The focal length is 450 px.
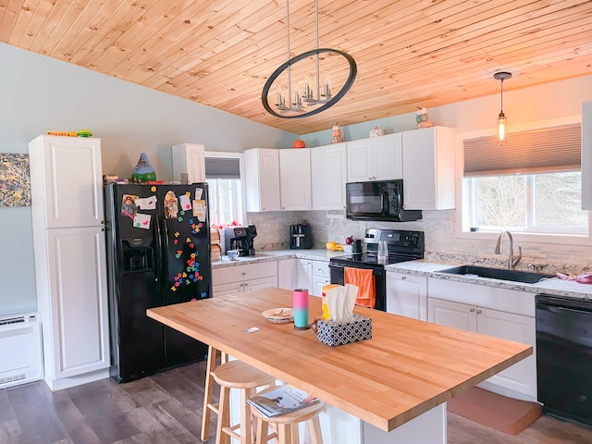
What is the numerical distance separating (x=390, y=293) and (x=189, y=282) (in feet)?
5.97

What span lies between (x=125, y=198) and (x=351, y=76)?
246 cm

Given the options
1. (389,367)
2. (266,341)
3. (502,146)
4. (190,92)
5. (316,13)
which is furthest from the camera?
(190,92)

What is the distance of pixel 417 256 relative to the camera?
4457 millimetres

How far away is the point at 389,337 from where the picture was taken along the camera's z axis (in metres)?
2.00

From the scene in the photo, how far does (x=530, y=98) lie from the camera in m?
3.60

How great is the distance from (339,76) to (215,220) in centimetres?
223

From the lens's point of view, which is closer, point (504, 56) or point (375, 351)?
point (375, 351)

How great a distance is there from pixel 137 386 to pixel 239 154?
269 cm

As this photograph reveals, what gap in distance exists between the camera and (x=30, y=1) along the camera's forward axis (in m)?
3.04

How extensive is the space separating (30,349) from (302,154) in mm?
3260

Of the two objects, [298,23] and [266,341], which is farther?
[298,23]

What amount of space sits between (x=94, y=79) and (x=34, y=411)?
2.91 m

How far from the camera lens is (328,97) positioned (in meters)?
2.18

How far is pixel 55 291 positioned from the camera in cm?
368

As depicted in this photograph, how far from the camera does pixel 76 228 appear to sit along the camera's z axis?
376 cm

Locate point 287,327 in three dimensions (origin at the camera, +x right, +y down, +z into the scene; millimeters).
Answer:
(-42, 512, 2186)

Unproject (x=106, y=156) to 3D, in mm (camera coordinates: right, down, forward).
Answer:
(-1825, -629, 4363)

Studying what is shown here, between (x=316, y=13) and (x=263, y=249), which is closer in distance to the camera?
(x=316, y=13)

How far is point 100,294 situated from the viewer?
3896 millimetres

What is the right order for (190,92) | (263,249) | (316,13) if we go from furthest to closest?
(263,249) → (190,92) → (316,13)

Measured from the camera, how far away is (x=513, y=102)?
12.1ft

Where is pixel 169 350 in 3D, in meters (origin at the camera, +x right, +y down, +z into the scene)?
(-1.13, 1.14, 4.04)
